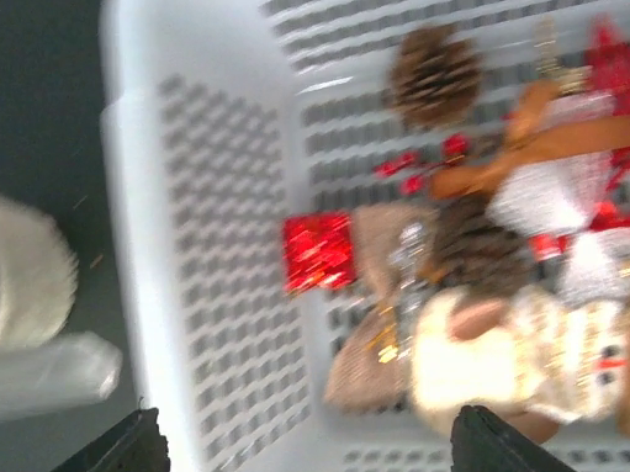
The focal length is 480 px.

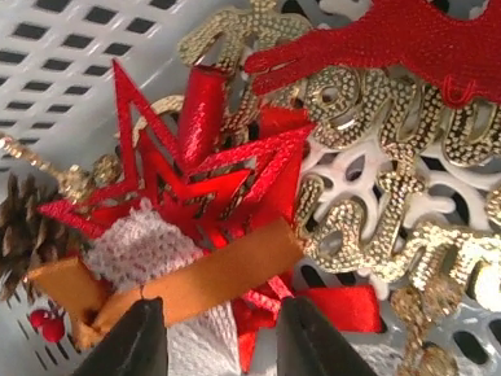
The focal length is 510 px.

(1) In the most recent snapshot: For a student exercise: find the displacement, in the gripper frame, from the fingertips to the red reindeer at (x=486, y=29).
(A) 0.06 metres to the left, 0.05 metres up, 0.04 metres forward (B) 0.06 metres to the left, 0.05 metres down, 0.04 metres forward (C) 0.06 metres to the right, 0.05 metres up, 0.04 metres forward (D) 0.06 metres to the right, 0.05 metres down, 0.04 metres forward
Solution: (C)
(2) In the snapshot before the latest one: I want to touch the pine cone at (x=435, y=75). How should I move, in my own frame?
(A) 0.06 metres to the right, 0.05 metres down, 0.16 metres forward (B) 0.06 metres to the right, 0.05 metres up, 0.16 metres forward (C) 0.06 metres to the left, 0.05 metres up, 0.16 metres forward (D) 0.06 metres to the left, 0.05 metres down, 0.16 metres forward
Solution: (B)
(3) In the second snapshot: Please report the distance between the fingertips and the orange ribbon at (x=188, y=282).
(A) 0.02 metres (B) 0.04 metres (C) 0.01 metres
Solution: (B)
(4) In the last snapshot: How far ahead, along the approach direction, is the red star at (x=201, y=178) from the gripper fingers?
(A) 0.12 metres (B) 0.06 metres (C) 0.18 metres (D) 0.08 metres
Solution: (B)
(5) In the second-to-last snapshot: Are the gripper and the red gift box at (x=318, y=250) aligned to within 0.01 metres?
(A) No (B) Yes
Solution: (A)
